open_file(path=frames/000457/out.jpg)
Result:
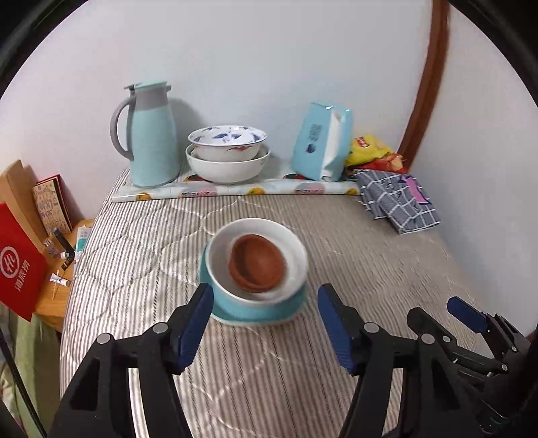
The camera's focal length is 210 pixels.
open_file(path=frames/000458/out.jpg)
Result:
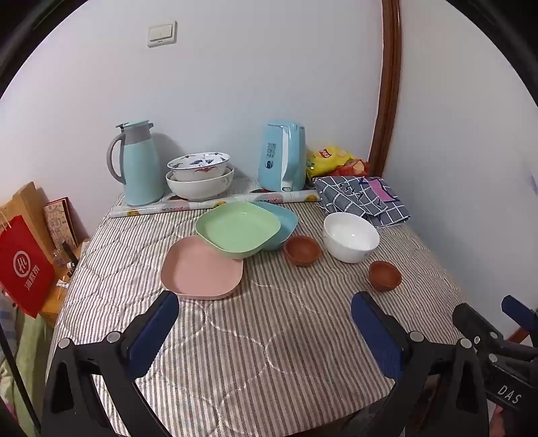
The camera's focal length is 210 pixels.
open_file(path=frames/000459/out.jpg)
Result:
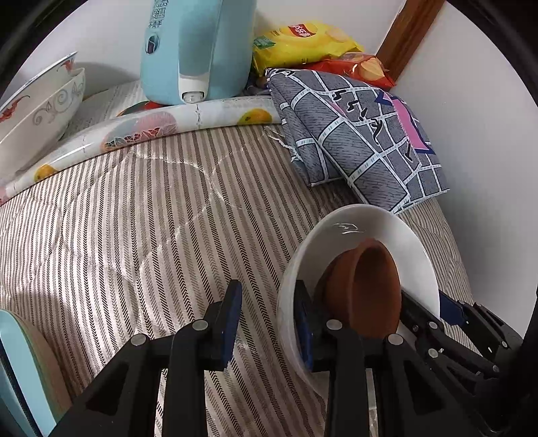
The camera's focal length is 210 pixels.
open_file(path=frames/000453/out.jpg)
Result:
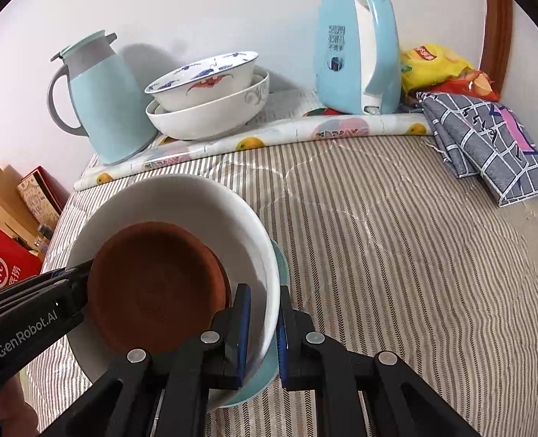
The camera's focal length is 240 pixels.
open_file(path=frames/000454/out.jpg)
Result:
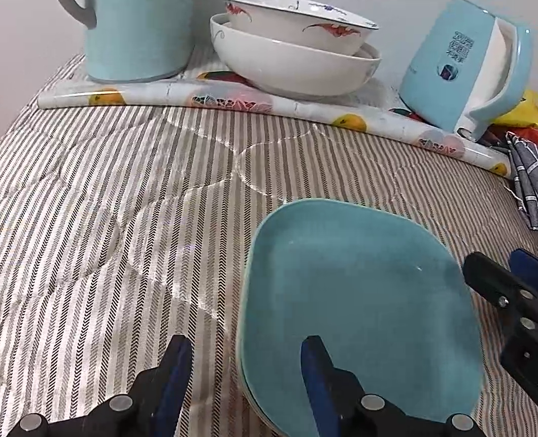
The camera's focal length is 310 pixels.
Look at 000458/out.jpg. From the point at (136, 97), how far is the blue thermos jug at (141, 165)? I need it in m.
The distance is about 0.248 m.
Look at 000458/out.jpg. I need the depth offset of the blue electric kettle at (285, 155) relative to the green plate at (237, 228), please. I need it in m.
By about 0.120 m.
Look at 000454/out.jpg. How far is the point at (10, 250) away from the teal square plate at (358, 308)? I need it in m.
My estimate is 0.242 m.
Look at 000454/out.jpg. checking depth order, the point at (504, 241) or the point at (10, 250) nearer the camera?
Closer: the point at (10, 250)
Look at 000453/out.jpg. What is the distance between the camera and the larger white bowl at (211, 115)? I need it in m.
Depth: 0.270 m.
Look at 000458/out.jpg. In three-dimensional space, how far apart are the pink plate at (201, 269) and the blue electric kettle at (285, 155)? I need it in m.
Around 0.362 m.
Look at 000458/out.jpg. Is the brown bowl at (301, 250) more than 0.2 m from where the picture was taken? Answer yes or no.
Yes.
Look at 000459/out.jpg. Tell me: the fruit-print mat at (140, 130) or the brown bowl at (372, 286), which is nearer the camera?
Going with the brown bowl.
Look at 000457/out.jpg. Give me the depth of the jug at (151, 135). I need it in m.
0.349 m.
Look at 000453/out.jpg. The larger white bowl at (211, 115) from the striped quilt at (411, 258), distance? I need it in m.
Somewhere around 0.276 m.
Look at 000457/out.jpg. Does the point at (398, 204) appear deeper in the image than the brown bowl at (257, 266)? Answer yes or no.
Yes.
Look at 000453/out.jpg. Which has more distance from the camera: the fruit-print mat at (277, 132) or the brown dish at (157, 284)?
The fruit-print mat lies farther out.
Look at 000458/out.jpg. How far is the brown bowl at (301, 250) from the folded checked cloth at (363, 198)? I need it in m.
Somewhere around 0.284 m.
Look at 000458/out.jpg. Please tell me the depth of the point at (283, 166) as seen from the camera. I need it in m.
Somewhere near 0.545 m.
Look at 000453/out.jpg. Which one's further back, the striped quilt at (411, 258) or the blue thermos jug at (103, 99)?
The blue thermos jug, I'd say.
